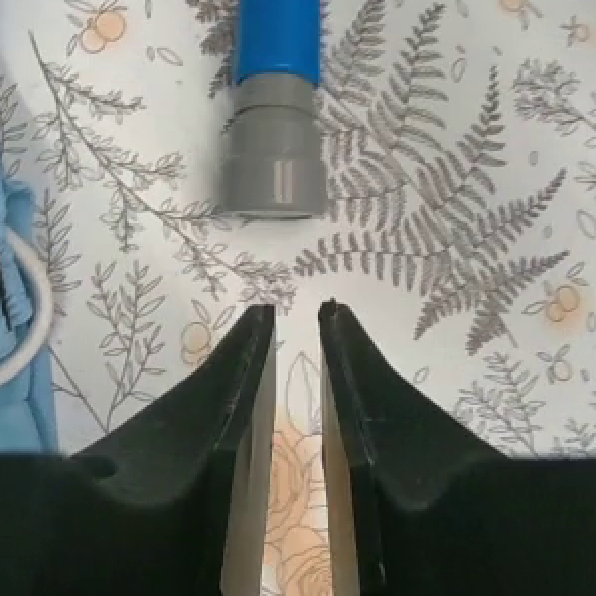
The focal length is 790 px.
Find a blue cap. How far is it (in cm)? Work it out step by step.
Pixel: (278, 21)
Opposite edges: (239, 28), (321, 30)
Apparent size = sqrt((321 - 239)^2 + (30 - 28)^2) = 82 px
Physical size: about 2.5 cm
Distance = focal length * physical size / apparent size = 790 * 2.5 / 82 = 24.1 cm
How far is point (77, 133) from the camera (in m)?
0.253
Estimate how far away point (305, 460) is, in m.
0.251
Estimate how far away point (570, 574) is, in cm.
3.3
